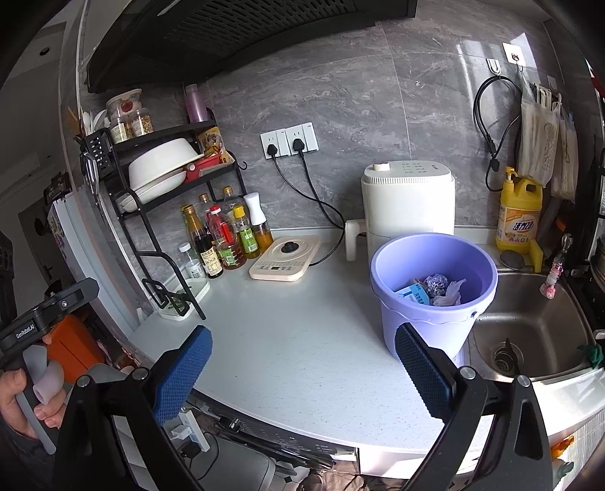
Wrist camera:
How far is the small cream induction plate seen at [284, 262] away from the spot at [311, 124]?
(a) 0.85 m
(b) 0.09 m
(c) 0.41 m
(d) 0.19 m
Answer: c
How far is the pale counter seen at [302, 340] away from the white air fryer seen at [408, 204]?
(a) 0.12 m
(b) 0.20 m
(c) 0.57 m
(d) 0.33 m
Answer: d
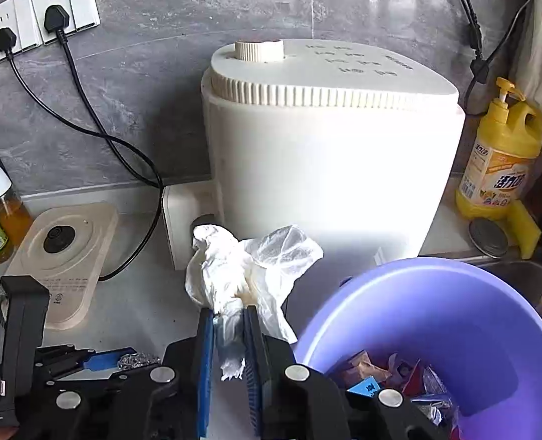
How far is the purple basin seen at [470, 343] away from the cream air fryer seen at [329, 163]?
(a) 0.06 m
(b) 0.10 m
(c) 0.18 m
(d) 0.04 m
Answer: c
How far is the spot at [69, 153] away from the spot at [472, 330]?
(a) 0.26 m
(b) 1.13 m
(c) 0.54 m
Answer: c
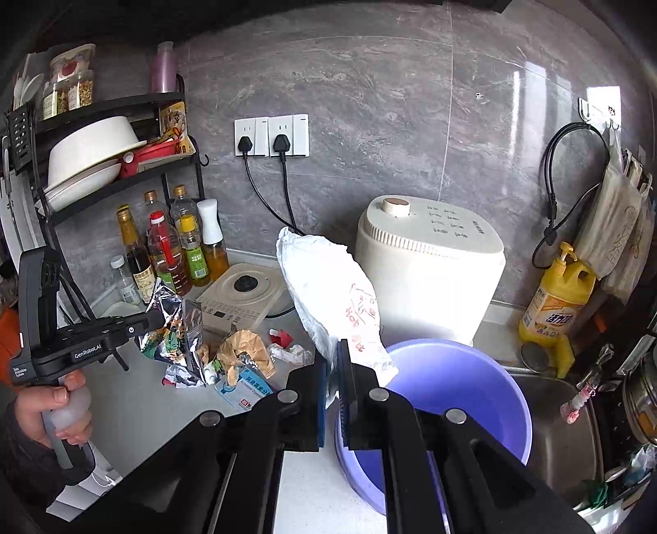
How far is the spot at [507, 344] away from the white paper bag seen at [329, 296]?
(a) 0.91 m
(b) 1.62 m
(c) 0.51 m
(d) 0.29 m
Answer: c
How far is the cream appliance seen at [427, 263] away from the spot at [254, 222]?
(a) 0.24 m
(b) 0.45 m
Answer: b
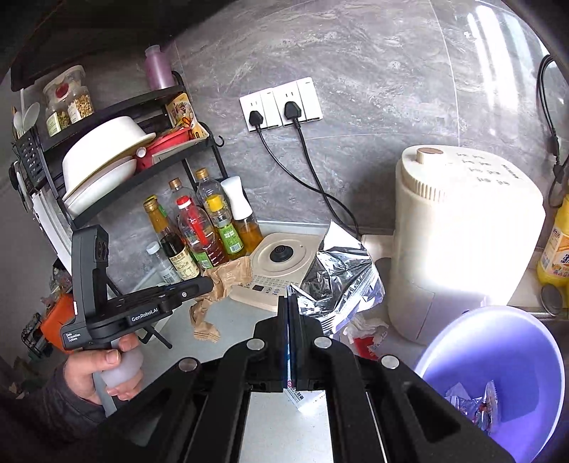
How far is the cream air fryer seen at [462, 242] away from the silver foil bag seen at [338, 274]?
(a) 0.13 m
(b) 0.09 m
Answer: a
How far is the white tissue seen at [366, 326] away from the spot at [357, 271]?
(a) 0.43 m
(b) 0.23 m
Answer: b
